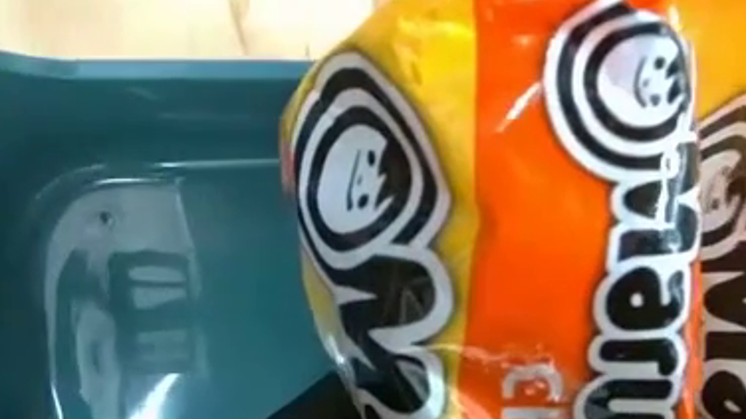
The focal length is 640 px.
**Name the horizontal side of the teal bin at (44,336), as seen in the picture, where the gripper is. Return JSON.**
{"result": "right"}

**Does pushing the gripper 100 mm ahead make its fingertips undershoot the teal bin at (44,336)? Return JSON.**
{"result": false}

